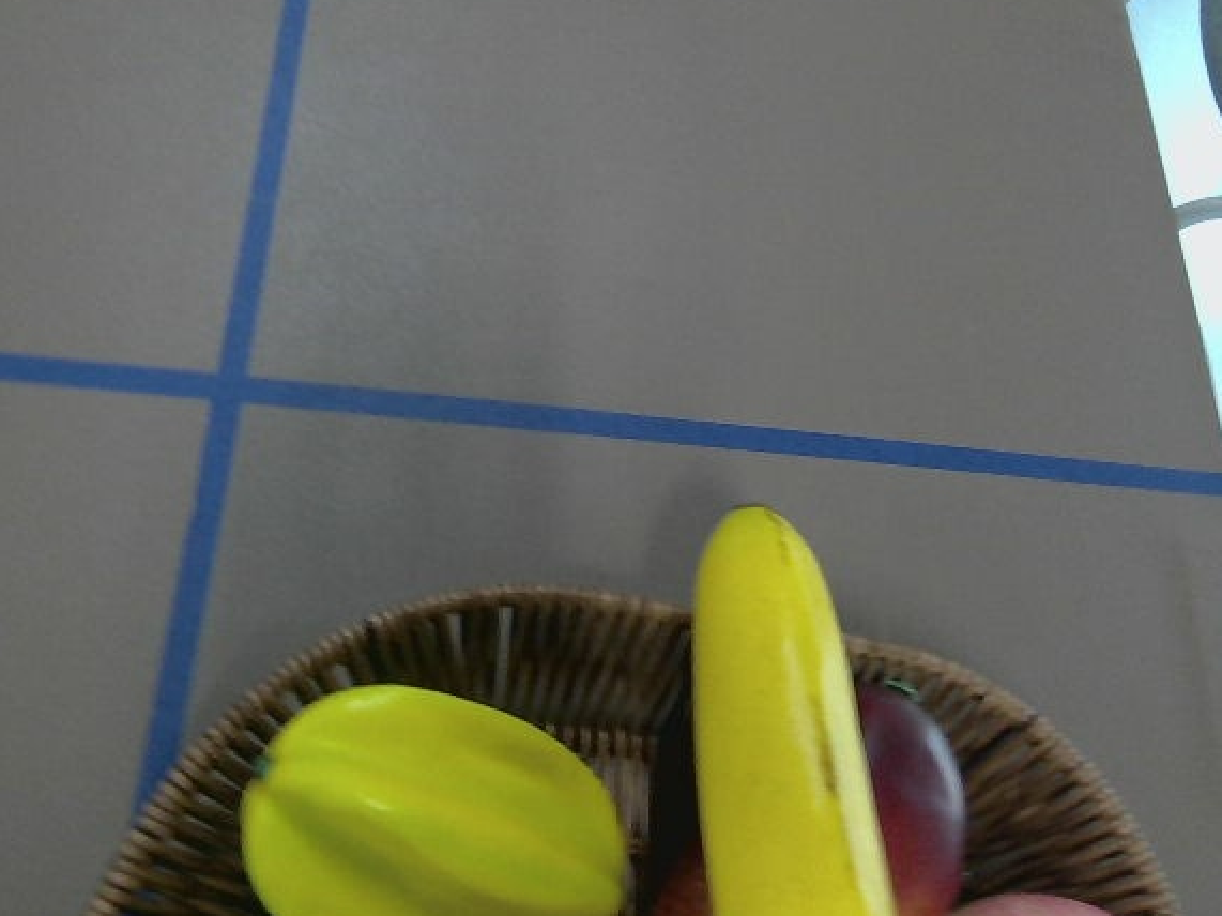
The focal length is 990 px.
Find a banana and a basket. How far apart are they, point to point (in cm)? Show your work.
Banana: at (801, 891), depth ≈ 22.1 cm
Basket: at (591, 666), depth ≈ 30.2 cm
Gap across the image ≈ 5.4 cm
Depth gap = 30.2 - 22.1 = 8.1 cm
Distance = √(gap across the image² + depth gap²) = √(5.4² + 8.1²) = 9.7 cm
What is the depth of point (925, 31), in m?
0.462
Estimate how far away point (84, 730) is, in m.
0.292
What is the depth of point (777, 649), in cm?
24.8
